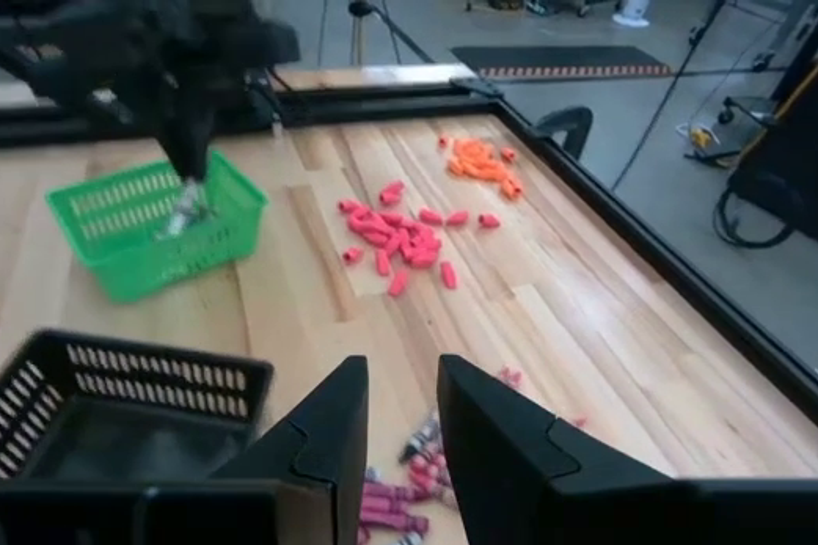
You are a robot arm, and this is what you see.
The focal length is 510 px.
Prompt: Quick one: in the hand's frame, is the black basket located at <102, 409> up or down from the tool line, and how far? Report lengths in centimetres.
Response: You'd move 13.9 centimetres down.

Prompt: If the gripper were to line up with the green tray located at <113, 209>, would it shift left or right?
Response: Left, that's it.

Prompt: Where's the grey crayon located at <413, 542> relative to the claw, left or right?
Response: I'd say right.

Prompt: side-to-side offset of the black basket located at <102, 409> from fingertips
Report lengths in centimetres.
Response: It's 18.4 centimetres to the left.

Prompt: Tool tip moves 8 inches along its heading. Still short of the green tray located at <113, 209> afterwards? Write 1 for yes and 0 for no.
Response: 1

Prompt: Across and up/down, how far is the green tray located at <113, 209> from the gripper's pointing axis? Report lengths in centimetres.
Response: The in-plane displacement from the gripper axis to the green tray located at <113, 209> amounts to 23.4 centimetres to the left and 3.9 centimetres down.

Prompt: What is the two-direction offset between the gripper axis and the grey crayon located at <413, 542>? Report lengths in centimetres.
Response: Go 1.9 centimetres to the right and 18.1 centimetres down.

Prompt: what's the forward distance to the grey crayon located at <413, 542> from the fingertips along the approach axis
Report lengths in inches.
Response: About 4.8 inches, forward only.

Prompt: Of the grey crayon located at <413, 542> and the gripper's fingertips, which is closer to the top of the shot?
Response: The gripper's fingertips are nearer the top of the shot than the grey crayon located at <413, 542>.

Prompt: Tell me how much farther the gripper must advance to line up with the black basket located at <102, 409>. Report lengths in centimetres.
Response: Estimated 19.1 centimetres.

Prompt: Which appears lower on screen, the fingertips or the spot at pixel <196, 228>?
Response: The fingertips are lower in the photo.

